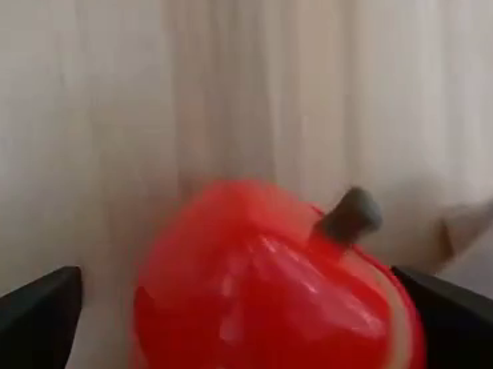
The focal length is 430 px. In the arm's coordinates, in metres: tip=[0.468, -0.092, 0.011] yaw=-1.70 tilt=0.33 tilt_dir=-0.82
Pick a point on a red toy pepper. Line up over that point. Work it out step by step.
Red toy pepper: pixel (276, 316)
Where the gripper would land: (241, 283)
Error right in the image ≈ -0.006 m, ignoring height (the point only appears right of the landing spot because of the viewpoint)
Error up in the image ≈ 0.005 m, ignoring height (the point only appears below the landing spot because of the viewpoint)
Image right, in the arm's axes = (cos(yaw), sin(yaw)) = (cos(-1.70), sin(-1.70)) = (-0.129, -0.992)
Image up, in the arm's axes = (-sin(yaw), cos(yaw)) = (0.992, -0.129)
Move = error right · image right + error up · image up = -0.006 · (-0.129, -0.992) + 0.005 · (0.992, -0.129) = (0.006, 0.005) m
Goal = tip + move = (0.468, -0.092) + (0.006, 0.005) = (0.474, -0.087) m
Length of the move = √(0.006² + 0.005²) = 0.008 m
Lined up to begin with (within 0.02 m)? 0.008 < 0.02, so yes
